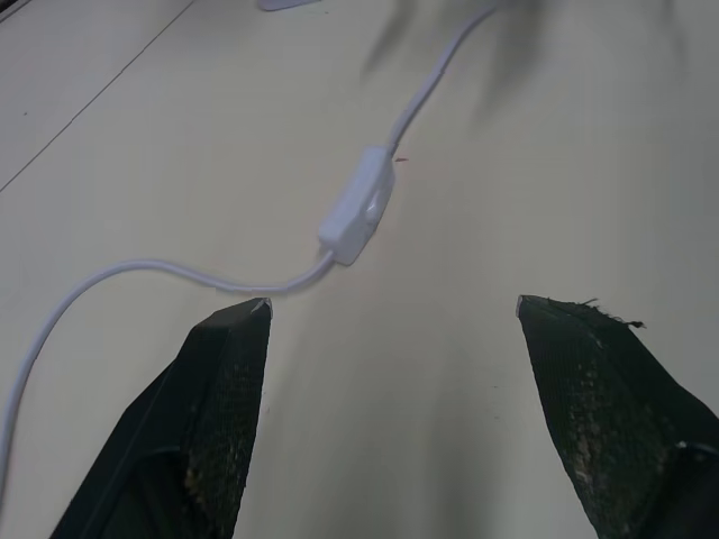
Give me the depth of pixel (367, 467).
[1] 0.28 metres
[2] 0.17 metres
2

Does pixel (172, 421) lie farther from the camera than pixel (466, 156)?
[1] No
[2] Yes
1

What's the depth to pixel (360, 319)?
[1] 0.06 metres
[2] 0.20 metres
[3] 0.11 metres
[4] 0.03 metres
2

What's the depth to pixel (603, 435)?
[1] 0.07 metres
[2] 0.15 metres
1

